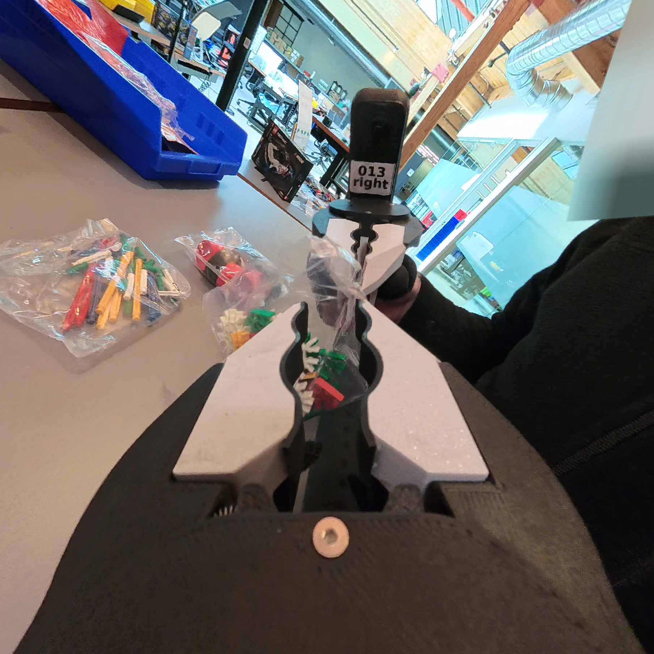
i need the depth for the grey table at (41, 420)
Its depth is about 19.1 cm.
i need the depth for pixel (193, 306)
Its depth is about 33.4 cm.
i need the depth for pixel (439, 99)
Its depth is about 330.4 cm.
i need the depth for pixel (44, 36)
Its depth is about 39.1 cm.
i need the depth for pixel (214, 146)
Its depth is about 58.3 cm.
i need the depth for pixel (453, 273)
Its depth is about 429.3 cm.
